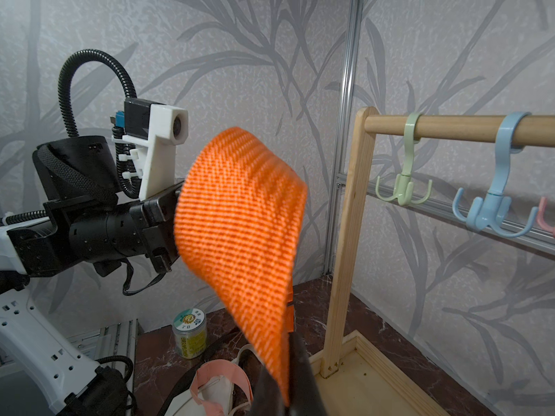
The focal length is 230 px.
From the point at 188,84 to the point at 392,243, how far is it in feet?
2.435

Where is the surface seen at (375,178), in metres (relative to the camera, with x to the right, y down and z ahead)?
(0.329, -0.094, 0.776)

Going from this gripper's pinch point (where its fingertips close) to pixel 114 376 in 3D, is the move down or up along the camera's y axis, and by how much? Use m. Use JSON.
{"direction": "down", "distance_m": 0.233}

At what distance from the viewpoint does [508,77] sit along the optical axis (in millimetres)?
463

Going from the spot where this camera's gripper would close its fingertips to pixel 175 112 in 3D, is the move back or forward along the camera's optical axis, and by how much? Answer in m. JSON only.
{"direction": "forward", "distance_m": 0.121}

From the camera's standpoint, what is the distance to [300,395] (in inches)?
2.46

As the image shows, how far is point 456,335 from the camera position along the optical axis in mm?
598

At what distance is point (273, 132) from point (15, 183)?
2.092 ft

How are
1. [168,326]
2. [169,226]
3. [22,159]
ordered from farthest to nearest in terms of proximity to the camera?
[168,326]
[22,159]
[169,226]

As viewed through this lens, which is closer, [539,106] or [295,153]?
[539,106]

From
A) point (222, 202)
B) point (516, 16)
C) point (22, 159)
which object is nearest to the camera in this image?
point (222, 202)

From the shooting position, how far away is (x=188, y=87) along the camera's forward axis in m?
0.628

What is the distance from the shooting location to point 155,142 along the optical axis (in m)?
0.215

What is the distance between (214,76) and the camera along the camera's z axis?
0.647 metres

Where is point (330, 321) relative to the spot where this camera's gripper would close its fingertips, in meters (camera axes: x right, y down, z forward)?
(0.118, 0.189, 0.431)

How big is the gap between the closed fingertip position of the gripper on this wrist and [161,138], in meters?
0.195

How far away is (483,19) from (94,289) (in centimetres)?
112.4

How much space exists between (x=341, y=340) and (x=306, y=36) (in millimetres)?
812

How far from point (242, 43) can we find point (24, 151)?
1.861 ft

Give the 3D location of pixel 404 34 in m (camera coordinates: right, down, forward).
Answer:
(0.351, -0.445, 0.634)

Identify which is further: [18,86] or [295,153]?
[295,153]

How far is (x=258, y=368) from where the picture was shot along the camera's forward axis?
0.592 m

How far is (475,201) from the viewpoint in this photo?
26.3cm

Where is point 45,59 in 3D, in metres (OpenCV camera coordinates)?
(-0.485, -0.292, 0.506)

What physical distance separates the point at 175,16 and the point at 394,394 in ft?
3.243

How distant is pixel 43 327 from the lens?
1.301 feet
